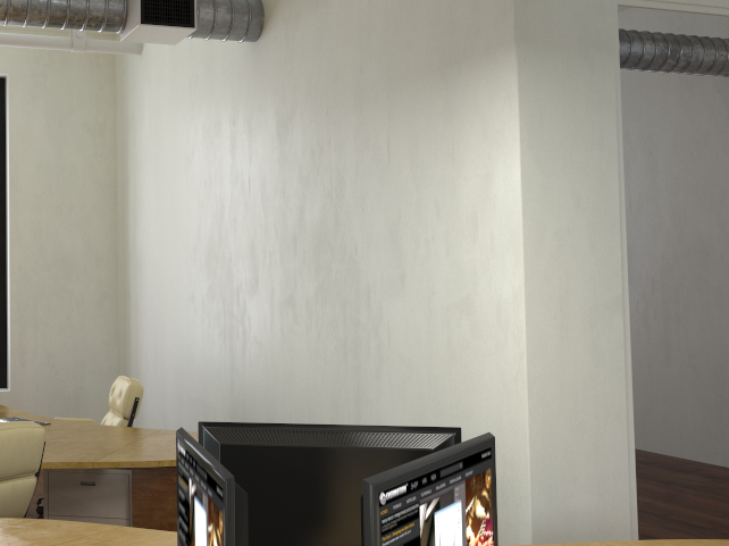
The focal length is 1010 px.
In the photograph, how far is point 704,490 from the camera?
8681 millimetres

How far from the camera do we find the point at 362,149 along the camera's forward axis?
5812 millimetres

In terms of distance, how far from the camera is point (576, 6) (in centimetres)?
474

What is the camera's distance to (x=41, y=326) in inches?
403

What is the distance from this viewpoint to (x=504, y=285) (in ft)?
15.4

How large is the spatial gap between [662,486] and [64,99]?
22.4ft

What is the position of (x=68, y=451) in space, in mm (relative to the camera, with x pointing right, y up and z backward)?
(-1752, -1065, -5842)

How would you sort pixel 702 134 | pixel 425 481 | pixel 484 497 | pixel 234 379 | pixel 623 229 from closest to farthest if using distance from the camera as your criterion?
pixel 425 481 → pixel 484 497 → pixel 623 229 → pixel 234 379 → pixel 702 134

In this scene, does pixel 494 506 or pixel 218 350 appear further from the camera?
pixel 218 350

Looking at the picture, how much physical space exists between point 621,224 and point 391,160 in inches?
50.6

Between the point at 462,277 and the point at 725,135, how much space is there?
220 inches

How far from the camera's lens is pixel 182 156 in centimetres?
866

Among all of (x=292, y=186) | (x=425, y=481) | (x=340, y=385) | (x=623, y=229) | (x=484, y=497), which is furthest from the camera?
(x=292, y=186)

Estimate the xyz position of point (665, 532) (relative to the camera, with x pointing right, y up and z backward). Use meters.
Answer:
(1.99, -1.74, -7.25)

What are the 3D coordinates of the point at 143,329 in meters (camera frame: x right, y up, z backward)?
(-2.17, -0.56, -9.76)

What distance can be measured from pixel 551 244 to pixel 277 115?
2782mm

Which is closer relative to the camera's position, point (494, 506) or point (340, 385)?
point (494, 506)

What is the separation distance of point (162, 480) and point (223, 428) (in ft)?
8.88

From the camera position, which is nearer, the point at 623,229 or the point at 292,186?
the point at 623,229

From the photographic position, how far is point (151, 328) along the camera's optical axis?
9.52 m

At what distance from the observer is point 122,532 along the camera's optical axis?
3.95 m

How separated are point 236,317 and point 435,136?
2.92 m

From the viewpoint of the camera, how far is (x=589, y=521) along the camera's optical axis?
15.5 ft
